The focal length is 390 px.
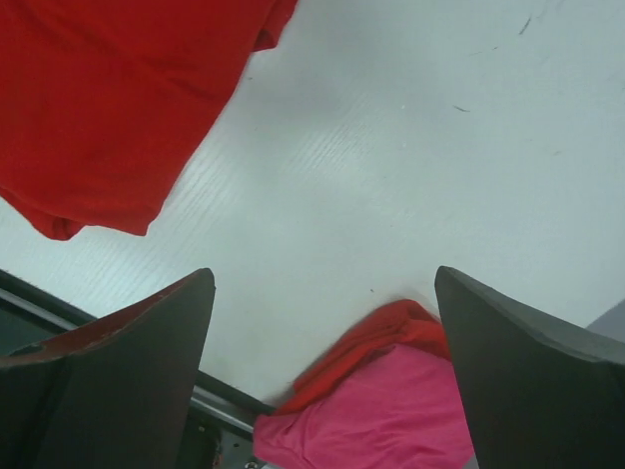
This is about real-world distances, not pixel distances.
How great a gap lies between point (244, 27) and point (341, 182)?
13.5 centimetres

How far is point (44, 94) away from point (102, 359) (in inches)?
9.82

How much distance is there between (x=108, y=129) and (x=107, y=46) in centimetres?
5.2

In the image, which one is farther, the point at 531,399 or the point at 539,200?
the point at 539,200

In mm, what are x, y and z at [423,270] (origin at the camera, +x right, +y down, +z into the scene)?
(107, 32, 367)

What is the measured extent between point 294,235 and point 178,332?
0.756 feet

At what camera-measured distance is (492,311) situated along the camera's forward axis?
0.101m

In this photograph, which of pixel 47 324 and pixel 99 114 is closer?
pixel 99 114

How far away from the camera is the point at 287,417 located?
39.7cm

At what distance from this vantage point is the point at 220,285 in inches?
14.02

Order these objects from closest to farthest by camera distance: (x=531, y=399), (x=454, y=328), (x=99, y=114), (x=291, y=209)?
(x=531, y=399), (x=454, y=328), (x=99, y=114), (x=291, y=209)

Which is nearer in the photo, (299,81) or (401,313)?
(299,81)

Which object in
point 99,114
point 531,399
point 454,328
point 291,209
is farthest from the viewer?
point 291,209

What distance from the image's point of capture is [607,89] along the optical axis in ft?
0.968

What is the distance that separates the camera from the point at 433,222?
346mm

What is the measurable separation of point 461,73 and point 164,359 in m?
0.290

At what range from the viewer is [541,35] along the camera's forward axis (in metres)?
0.276

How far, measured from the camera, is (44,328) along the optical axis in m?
0.358

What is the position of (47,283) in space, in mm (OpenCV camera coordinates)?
(-233, 43, 339)

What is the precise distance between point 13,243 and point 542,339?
38.0 cm

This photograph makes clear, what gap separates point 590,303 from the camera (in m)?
0.398

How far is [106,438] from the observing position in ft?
0.255

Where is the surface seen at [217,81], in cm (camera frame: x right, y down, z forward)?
(-6.4, -10.5, 26.2)
